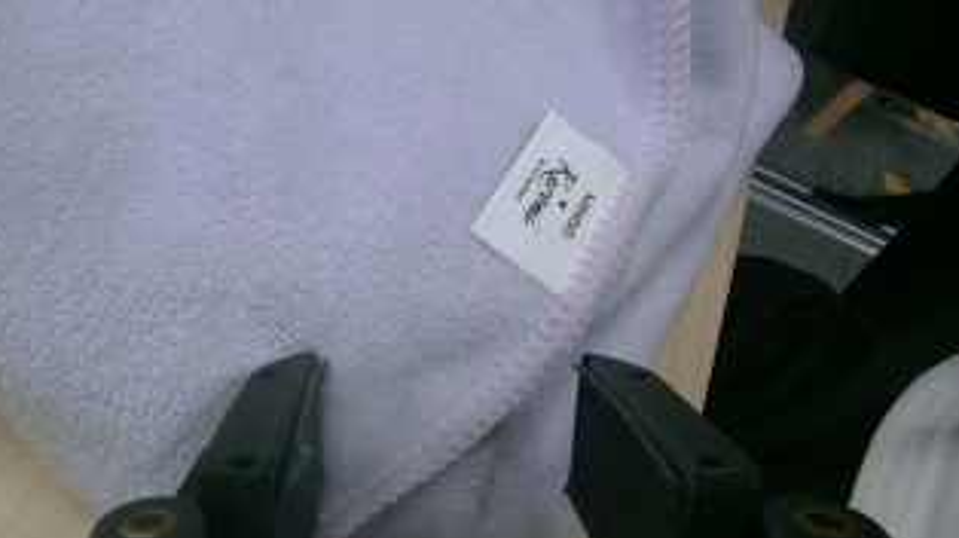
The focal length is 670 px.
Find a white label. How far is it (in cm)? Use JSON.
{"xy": [539, 218], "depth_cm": 10.3}
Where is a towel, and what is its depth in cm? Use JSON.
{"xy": [145, 194], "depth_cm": 9.8}
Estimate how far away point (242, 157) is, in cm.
10.2
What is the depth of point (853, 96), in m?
1.287
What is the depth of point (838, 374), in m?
0.229
